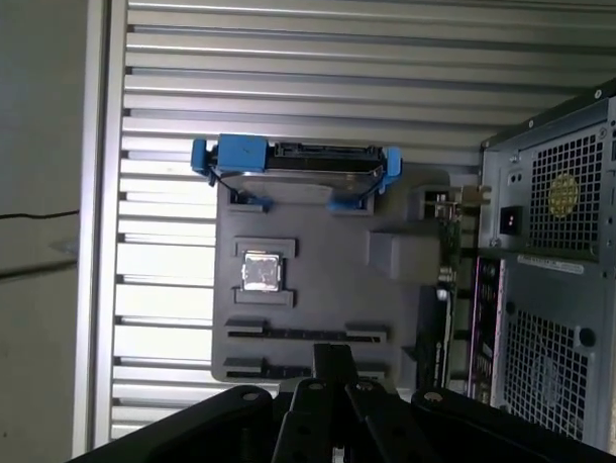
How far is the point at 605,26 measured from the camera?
378 mm

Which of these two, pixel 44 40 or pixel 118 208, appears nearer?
pixel 118 208

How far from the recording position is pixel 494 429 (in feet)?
0.30

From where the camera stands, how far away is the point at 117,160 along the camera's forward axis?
376 millimetres

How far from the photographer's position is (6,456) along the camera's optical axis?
1189 millimetres

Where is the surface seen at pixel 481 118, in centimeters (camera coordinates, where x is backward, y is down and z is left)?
(-38.0, -10.7, -16.5)

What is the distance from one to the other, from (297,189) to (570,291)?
18.4cm

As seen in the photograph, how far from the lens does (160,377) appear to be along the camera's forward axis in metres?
0.38

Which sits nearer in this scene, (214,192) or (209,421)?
(209,421)

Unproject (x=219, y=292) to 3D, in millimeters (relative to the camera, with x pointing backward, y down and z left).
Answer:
(-370, 57, 82)

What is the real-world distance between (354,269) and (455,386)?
15.1cm

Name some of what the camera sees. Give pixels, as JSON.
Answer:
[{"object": "thin dark cable", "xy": [20, 215]}]

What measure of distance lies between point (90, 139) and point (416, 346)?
0.35m

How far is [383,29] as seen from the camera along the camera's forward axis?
0.38m

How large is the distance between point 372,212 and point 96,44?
0.991 feet

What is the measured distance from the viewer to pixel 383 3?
1.239 feet

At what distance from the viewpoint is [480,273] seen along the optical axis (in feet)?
1.19

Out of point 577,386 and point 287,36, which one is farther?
point 287,36
